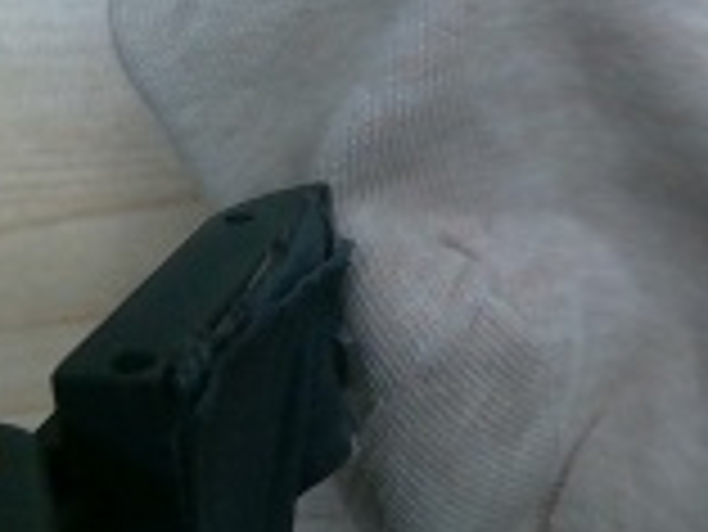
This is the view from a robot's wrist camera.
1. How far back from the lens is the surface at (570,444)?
approx. 3.6 in
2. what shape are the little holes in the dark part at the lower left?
round
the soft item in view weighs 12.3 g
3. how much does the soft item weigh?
12.3 g
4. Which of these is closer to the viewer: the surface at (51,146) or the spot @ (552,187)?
the spot @ (552,187)
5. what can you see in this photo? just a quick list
pale fabric, light wood surface, black gripper
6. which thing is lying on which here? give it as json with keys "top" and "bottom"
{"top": "pale ribbed fabric", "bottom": "light wooden surface"}
